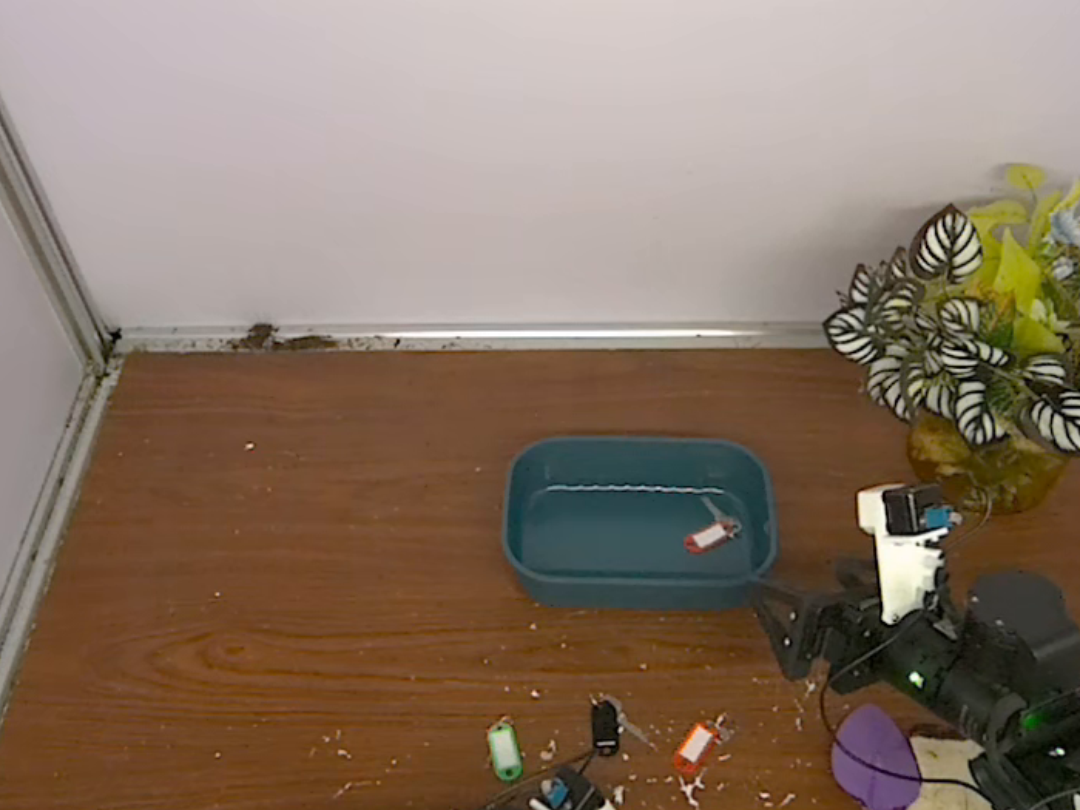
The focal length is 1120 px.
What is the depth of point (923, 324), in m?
0.931
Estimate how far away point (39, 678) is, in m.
1.010
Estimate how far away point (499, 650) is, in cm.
99.4
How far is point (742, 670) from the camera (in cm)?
98.6
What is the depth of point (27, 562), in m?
1.124
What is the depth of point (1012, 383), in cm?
91.3
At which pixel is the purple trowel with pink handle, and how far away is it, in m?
(878, 758), 0.908 m
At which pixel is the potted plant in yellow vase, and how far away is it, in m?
(988, 334), 0.910 m
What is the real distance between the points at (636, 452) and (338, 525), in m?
0.302
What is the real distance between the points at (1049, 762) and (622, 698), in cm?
38.8
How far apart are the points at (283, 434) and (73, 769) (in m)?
0.399
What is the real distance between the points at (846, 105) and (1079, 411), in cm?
36.2
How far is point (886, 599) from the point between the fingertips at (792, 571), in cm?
10.3
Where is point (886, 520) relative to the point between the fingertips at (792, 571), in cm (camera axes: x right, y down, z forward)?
4.5, -4.6, -9.2
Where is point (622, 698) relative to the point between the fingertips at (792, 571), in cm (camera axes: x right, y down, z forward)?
-12.3, 12.3, 11.3
